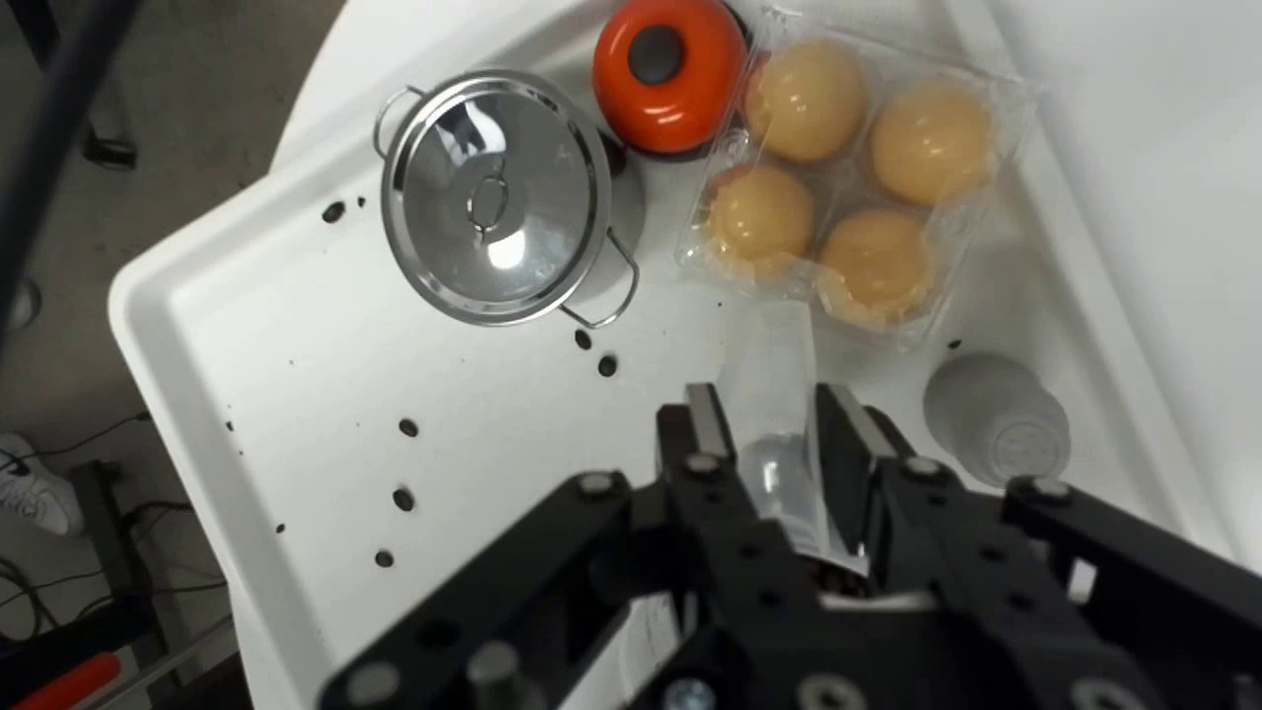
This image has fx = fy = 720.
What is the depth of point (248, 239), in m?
0.389
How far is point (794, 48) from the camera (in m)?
0.261
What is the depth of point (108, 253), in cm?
143.1
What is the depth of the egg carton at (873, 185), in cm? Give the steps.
True size ~ 10.7 cm
Edge pixels: (721, 129), (982, 226)
Size in the image = sqrt((982 - 721)**2 + (226 - 129)**2) = 278 px
Depth = focal length * true size / size in the image = 720 * 10.7 / 278 = 27.7 cm
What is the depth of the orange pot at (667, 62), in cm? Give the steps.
True size ~ 6.0 cm
Edge pixels: (593, 78), (737, 78)
Size in the image = 737 - 593 = 144 px
Depth = focal length * true size / size in the image = 720 * 6.0 / 144 = 30.0 cm
